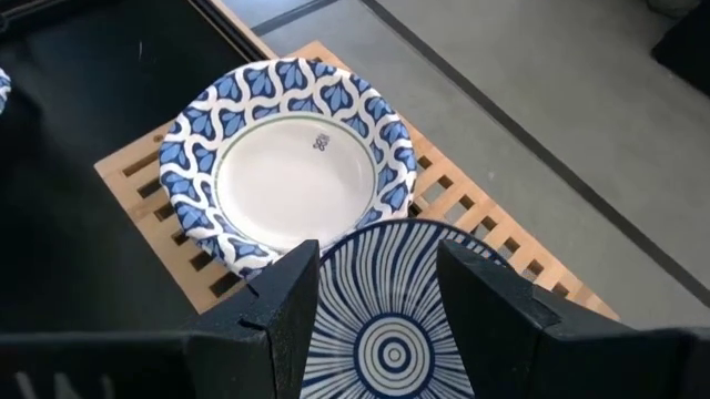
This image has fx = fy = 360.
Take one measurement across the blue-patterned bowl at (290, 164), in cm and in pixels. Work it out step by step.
Actual size ≈ 17.9 cm
Edges: (173, 205), (393, 112)
Apparent size = √((393 - 173)² + (205 - 112)²) = 239 px
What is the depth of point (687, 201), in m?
1.610
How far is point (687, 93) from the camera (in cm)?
190.8
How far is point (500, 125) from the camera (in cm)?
169.8
